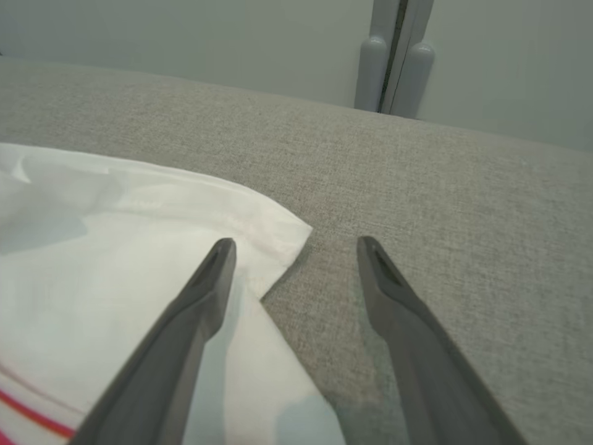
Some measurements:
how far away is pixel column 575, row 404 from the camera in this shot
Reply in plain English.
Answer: The distance between the camera and pixel column 575, row 404 comes out to 11.1 centimetres.
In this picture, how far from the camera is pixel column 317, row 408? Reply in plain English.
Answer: In this image, the depth of pixel column 317, row 408 is roughly 10.6 centimetres.
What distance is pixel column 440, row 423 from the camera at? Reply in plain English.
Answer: Pixel column 440, row 423 lies at roughly 5.7 centimetres from the camera.
